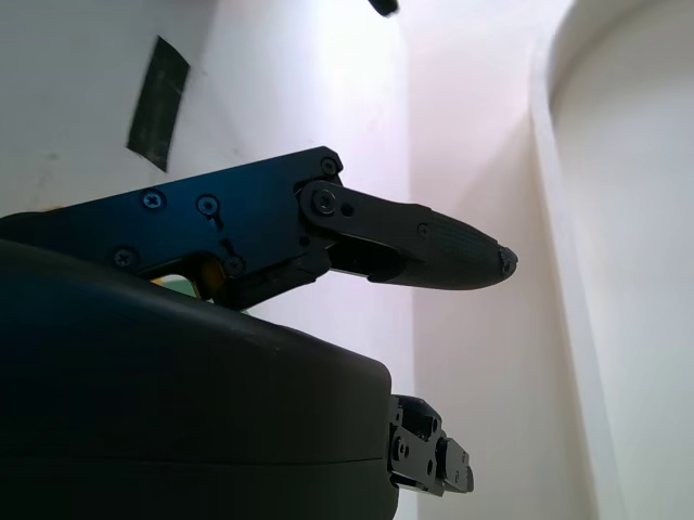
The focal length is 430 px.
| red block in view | no |
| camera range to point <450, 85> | 36.3 inches |
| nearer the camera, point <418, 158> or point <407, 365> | point <407, 365> |
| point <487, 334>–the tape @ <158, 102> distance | 24.1 inches |
